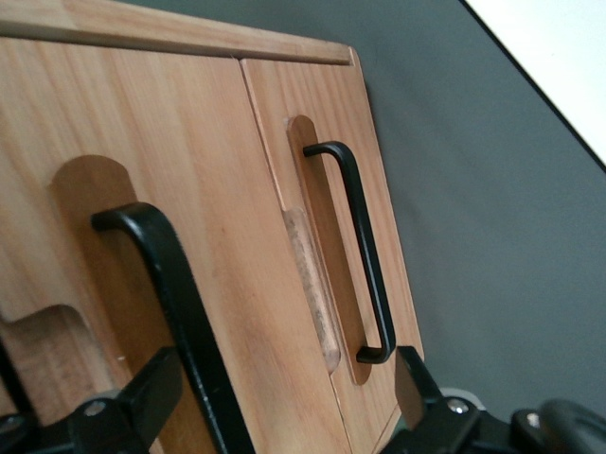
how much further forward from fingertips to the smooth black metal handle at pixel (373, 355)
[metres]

Approx. 0.115 m

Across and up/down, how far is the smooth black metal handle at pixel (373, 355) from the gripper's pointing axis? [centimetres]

Right: 5.9 cm / down: 5.9 cm

